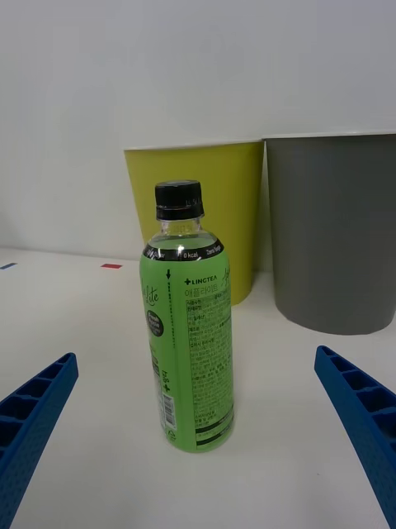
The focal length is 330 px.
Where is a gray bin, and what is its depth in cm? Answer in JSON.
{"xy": [335, 232], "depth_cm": 34.7}
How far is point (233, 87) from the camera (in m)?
0.503
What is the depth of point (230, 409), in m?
0.260
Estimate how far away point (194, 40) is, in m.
0.498
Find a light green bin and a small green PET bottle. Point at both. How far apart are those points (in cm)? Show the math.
Light green bin: pixel (233, 214), depth ≈ 42.2 cm
Small green PET bottle: pixel (190, 320), depth ≈ 21.0 cm
Gap in the image plane ≈ 11.5 cm
Depth gap = 42.2 - 21.0 = 21.2 cm
Total distance = sqrt(gap in the image plane^2 + depth gap^2) = sqrt(11.5^2 + 21.2^2) = 24.1 cm
